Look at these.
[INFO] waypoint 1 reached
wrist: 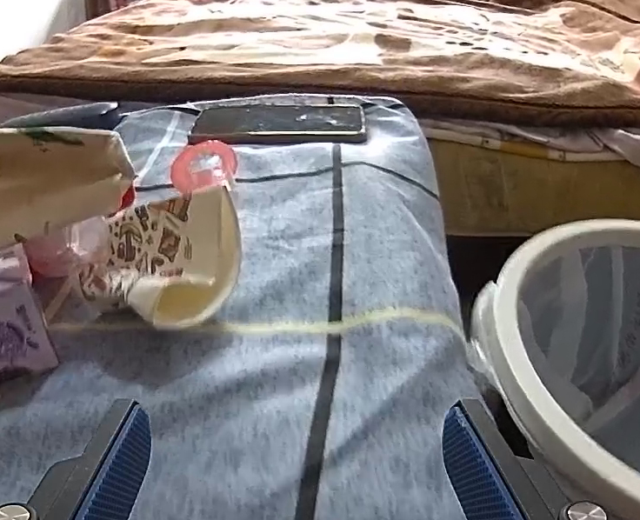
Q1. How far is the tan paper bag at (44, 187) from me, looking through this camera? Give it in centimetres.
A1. around 23.8 cm

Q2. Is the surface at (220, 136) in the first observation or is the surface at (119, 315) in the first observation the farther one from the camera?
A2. the surface at (220, 136) in the first observation

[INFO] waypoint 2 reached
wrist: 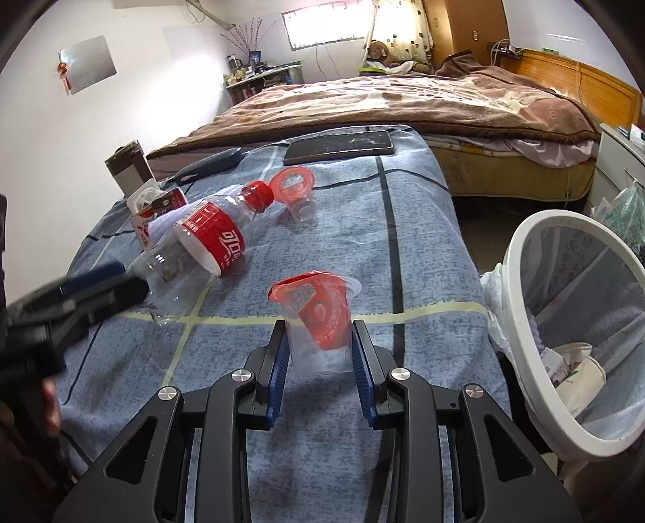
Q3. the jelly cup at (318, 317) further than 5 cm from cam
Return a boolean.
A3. true

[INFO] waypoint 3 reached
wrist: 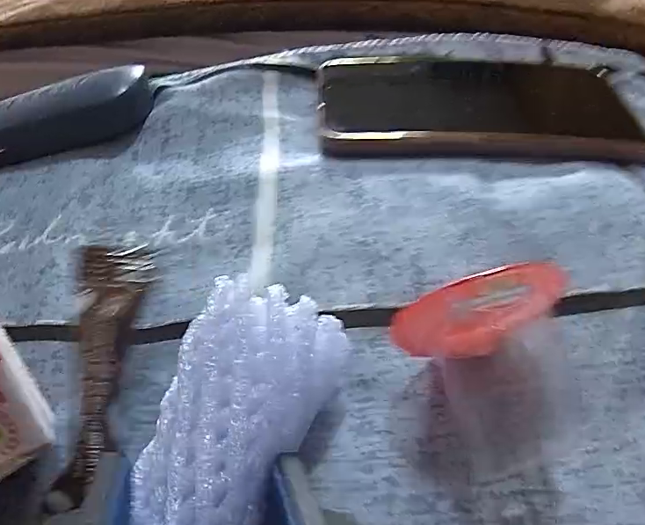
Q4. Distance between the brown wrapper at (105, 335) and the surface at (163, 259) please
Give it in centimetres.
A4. around 4.1 cm

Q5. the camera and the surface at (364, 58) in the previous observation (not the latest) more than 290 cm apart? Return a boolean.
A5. false

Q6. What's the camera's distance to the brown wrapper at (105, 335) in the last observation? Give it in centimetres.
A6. around 16.0 cm

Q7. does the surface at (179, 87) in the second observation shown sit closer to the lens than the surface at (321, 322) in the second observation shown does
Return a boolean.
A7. false

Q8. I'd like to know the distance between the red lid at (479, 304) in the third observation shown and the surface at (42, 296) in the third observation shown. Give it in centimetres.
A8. around 15.1 cm

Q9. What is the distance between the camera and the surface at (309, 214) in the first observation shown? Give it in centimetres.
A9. around 33.8 cm

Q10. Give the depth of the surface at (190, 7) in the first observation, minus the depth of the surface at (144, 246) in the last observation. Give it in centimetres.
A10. 152.6 cm

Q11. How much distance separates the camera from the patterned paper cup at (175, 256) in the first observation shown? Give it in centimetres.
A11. around 26.2 cm

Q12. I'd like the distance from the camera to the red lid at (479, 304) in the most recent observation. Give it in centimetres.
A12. around 12.5 cm

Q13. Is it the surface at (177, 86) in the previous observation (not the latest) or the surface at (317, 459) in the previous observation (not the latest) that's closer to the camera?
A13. the surface at (317, 459) in the previous observation (not the latest)

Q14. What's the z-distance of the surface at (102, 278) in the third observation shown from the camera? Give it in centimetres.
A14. around 18.1 cm

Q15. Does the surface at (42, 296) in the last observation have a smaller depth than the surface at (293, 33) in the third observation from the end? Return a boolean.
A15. true

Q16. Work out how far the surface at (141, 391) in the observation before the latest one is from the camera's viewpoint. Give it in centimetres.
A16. around 14.0 cm

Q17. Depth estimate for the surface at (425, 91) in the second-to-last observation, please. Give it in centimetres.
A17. around 91.0 cm

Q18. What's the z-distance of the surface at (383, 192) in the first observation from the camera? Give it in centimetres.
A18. around 34.6 cm

